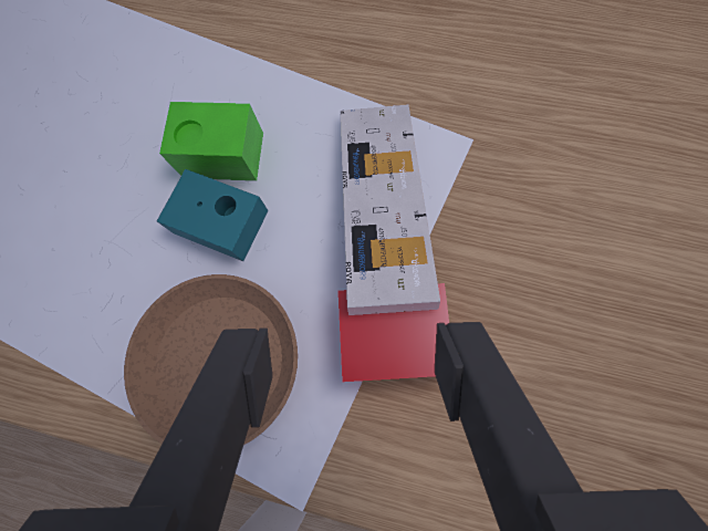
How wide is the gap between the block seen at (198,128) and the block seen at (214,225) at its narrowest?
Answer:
0.2 inches.
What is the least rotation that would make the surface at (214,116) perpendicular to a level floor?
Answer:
90 deg.
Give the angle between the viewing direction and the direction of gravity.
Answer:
15 deg.
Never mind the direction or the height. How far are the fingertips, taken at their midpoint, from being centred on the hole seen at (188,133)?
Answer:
8.5 inches.
